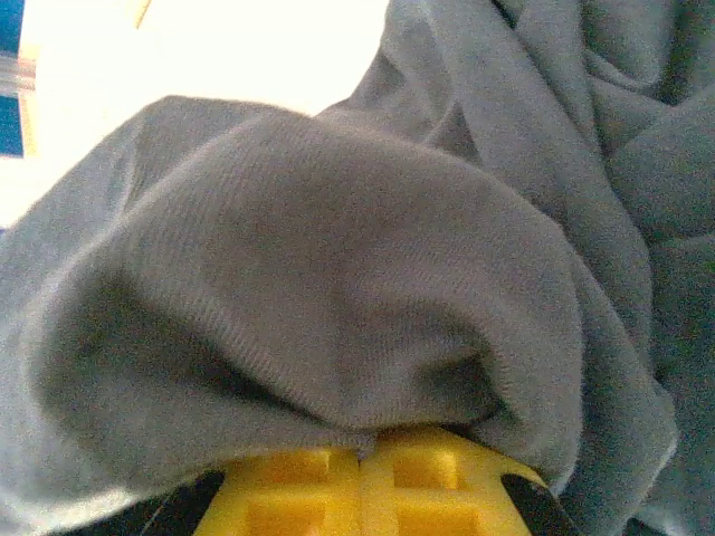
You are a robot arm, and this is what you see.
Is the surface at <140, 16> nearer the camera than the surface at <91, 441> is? No
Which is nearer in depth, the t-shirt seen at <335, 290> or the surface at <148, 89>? The t-shirt seen at <335, 290>
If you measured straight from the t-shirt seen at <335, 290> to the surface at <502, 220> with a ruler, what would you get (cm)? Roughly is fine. About 3 cm
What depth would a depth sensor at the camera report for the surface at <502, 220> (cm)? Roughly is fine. About 7 cm
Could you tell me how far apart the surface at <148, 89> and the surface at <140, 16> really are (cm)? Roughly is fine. About 14 cm
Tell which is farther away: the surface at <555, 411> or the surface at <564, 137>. The surface at <564, 137>
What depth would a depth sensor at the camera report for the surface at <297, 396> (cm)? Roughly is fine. About 7 cm
